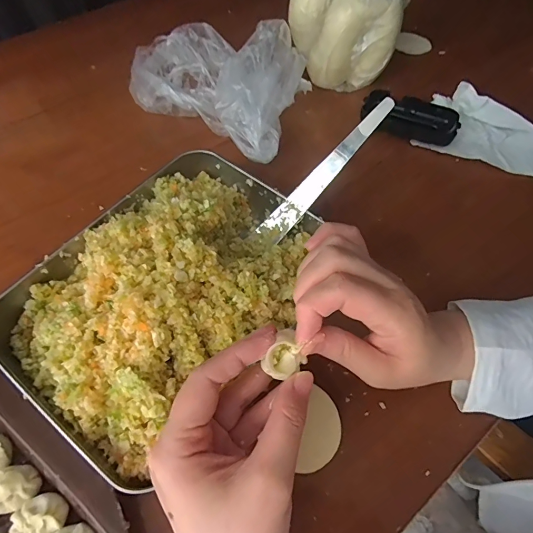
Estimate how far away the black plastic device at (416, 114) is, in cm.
46.3
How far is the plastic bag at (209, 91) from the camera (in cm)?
45.6
